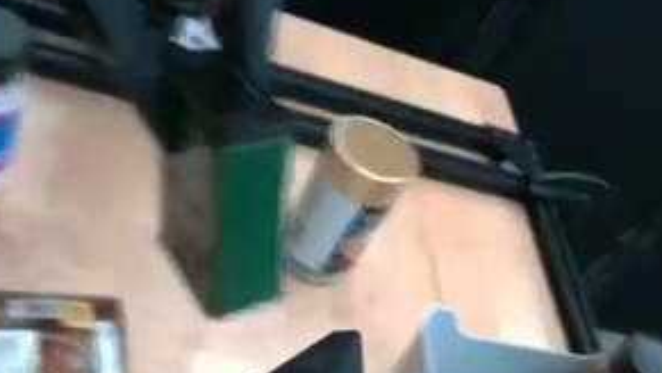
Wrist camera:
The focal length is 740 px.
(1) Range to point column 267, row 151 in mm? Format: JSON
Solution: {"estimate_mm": 245}
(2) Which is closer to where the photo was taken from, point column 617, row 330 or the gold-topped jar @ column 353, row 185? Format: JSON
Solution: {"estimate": "gold-topped jar @ column 353, row 185"}
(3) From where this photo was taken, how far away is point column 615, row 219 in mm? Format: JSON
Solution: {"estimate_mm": 1619}
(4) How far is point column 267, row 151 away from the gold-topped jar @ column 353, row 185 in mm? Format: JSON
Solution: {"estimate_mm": 217}
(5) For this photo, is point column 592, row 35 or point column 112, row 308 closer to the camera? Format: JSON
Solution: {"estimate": "point column 112, row 308"}
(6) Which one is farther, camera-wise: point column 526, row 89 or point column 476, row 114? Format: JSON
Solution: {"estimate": "point column 526, row 89"}
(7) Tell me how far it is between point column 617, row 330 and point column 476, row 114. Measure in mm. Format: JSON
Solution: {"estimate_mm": 1394}
